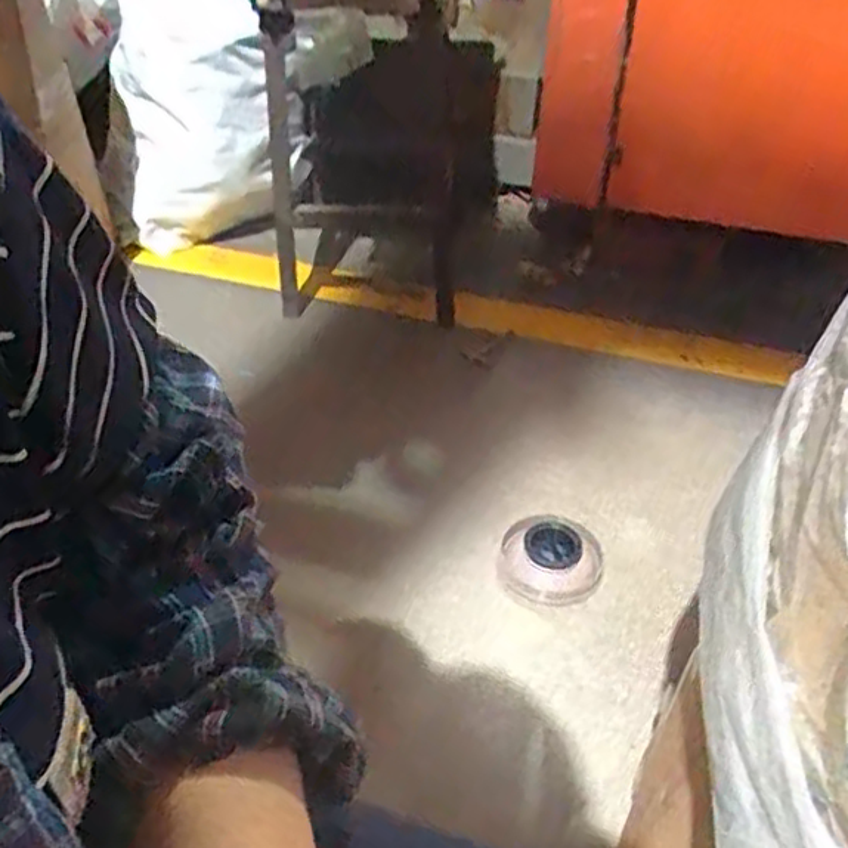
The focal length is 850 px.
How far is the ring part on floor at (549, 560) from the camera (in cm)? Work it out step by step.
Edge pixels: (497, 560), (603, 560)
Actual span ~ 12.8 cm
Span in pixels = 603 - 497 = 106 px
Depth = focal length * actual span / span in pixels = 850 * 12.8 / 106 = 102.6 cm
